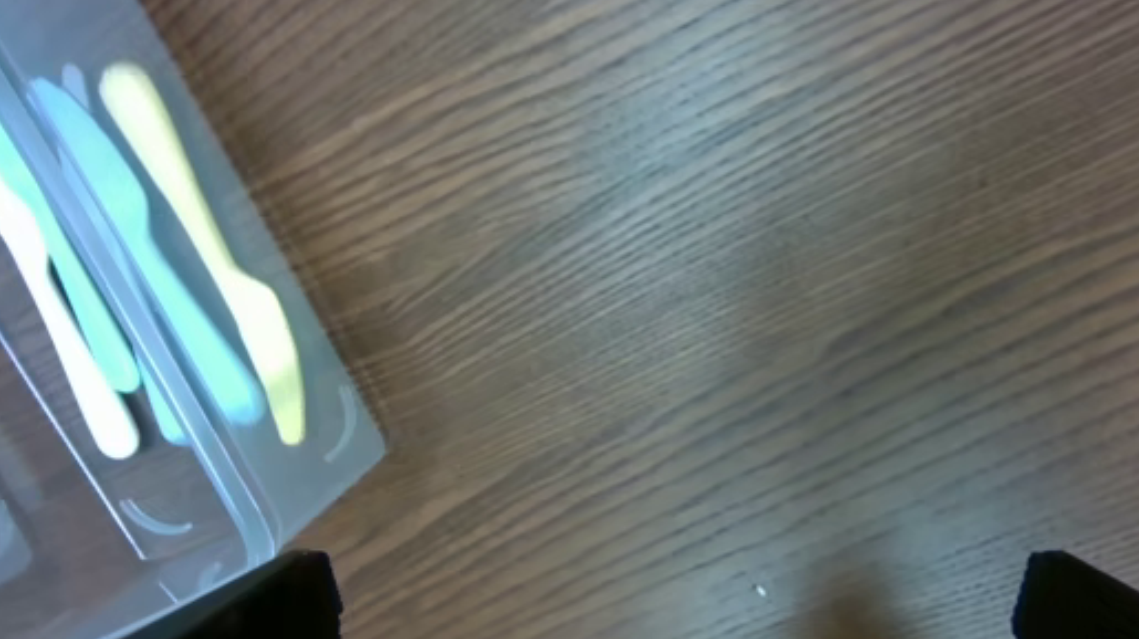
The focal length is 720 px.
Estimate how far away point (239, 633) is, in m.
0.075
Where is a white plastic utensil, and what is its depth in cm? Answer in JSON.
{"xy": [109, 421], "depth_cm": 34.1}
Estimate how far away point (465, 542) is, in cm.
33.3
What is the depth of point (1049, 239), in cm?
26.5
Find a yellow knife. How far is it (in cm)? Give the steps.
Pixel: (133, 102)
Edge pixels: (118, 64), (304, 417)
Span in the image = √((304 - 118)² + (417 - 64)²) = 399 px
Real span ≈ 16.7 cm
Distance from the camera = focal length · real span / span in the image = 720 · 16.7 / 399 = 30.1 cm
